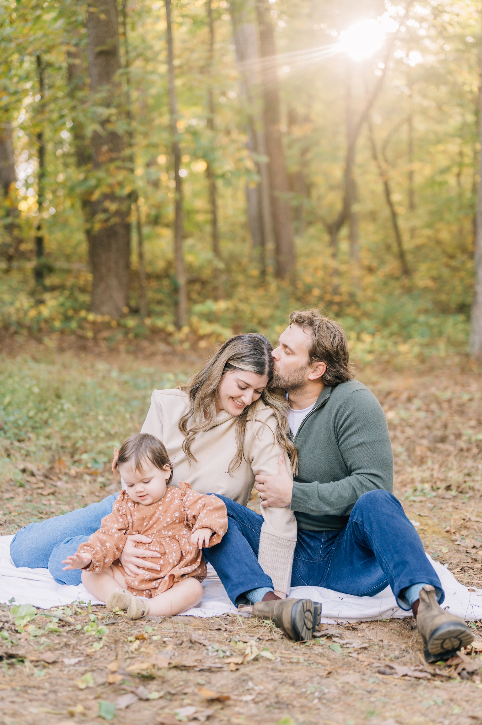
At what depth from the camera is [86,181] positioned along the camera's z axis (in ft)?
30.8

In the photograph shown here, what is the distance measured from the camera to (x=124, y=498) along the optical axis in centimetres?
301

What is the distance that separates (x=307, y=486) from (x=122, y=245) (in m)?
8.35

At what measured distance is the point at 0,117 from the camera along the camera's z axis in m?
7.77

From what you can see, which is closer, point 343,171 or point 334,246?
point 334,246

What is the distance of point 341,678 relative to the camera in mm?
2289

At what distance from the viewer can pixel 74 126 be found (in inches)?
391

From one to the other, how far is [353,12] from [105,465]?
9.97 meters

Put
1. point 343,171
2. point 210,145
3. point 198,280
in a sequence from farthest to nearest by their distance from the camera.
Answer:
point 343,171
point 198,280
point 210,145

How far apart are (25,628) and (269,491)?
1306 millimetres

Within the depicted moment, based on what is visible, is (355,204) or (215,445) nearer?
(215,445)

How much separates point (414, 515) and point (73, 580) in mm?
2635

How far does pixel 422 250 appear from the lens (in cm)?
1775

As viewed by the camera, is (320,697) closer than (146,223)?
Yes

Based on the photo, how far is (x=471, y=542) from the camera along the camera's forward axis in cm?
389

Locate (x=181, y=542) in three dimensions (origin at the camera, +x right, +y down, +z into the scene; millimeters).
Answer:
(-308, 927, 2928)

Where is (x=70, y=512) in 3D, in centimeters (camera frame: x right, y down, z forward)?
(-103, 91, 342)

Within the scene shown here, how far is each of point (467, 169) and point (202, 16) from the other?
10374mm

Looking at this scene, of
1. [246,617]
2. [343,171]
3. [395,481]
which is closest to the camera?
[246,617]

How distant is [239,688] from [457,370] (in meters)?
8.55

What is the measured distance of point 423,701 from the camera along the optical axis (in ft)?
6.91

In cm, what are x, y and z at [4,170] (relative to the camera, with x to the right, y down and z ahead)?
(-506, -410, 1214)

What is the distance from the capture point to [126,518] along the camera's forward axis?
2.96m
